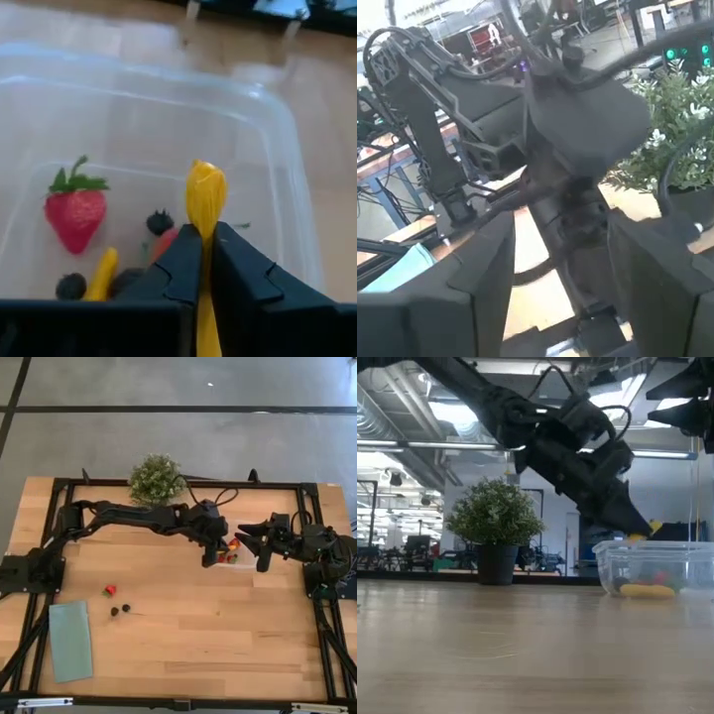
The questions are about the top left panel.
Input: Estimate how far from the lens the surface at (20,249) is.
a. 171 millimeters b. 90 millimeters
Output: a
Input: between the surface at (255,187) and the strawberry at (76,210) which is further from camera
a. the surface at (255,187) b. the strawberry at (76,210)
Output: a
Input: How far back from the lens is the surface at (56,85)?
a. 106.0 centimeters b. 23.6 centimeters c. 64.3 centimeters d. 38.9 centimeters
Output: b
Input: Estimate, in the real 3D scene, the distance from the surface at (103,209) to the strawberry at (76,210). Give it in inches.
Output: 0.5 inches
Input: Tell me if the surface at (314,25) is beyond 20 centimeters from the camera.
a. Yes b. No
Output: a
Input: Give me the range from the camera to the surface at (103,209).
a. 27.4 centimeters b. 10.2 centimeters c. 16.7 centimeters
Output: c
